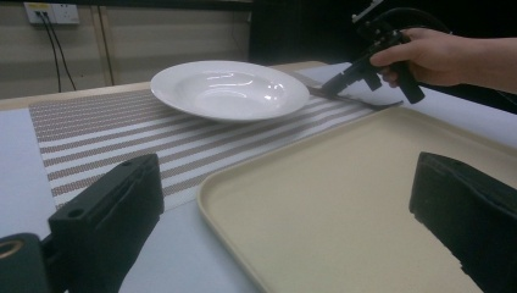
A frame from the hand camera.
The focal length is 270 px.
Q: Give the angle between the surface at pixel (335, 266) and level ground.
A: 0 deg
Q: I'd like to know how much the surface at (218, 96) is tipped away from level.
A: 5 deg
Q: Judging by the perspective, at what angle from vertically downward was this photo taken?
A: 58 deg
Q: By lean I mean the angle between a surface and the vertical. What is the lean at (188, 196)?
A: 90 deg
